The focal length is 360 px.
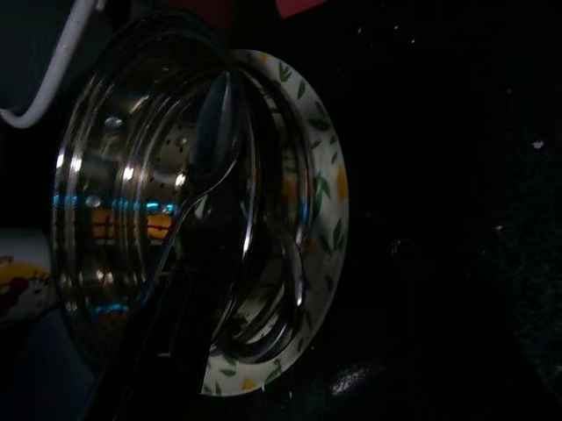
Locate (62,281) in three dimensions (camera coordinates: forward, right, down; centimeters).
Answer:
(18.7, -11.7, 3.8)

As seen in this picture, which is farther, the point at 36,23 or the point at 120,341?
the point at 36,23

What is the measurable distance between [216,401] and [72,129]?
17.0 centimetres

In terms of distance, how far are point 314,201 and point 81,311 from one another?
0.136m

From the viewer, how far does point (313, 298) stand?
120 millimetres

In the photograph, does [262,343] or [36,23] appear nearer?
[262,343]

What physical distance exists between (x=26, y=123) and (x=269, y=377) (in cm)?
27.8

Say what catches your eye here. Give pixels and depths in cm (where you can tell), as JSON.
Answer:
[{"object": "spoon", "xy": [207, 167]}, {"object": "leaf-patterned plate", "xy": [329, 219], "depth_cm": 14.1}]

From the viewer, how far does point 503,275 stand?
0.119 m

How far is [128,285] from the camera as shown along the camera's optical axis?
0.617 ft

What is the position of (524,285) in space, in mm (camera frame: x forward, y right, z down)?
(114, 79, 25)

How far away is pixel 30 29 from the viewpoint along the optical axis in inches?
9.93

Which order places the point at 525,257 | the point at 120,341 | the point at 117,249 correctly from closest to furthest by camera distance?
the point at 120,341, the point at 525,257, the point at 117,249

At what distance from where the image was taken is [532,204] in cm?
11.7

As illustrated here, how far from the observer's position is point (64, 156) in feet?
0.629

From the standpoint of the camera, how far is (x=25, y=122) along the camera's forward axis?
285mm

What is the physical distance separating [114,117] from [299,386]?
6.56 inches

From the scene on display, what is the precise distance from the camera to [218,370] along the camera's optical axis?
0.183m
